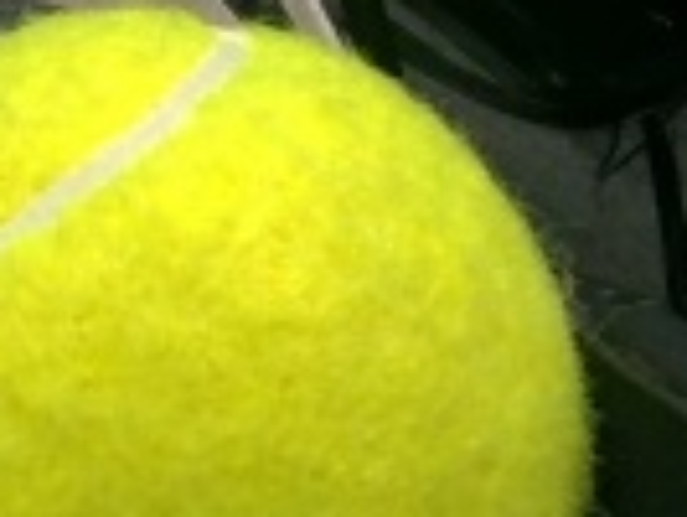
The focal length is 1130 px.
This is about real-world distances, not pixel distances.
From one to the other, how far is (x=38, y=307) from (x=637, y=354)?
0.047m

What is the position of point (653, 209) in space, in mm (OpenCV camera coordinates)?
(394, -65, 1657)

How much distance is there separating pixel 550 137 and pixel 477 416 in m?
1.677

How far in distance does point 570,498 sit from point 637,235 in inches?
61.93

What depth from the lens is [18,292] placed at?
0.213 ft

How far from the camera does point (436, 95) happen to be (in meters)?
1.726

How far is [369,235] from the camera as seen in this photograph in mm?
73

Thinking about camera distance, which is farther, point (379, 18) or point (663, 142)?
point (663, 142)

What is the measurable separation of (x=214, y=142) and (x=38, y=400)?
0.76 inches

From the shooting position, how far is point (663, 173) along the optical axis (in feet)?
5.585

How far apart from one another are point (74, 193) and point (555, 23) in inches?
68.38

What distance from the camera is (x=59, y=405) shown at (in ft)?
0.211

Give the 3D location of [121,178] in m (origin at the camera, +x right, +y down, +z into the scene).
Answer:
(-0.013, -0.005, 0.068)

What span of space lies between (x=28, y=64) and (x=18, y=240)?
0.048ft

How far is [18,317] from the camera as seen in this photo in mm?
65

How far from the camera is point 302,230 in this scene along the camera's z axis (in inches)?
2.77

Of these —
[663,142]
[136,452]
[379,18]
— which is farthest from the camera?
[663,142]

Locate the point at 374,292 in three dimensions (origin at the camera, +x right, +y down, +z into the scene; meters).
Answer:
(0.002, 0.002, 0.072)

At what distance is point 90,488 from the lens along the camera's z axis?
0.065 meters

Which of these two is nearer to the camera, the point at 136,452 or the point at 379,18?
the point at 136,452

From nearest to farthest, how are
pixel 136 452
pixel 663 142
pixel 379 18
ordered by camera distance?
pixel 136 452 < pixel 379 18 < pixel 663 142

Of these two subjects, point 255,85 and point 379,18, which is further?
point 379,18

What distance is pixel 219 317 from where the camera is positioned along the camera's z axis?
0.219 ft
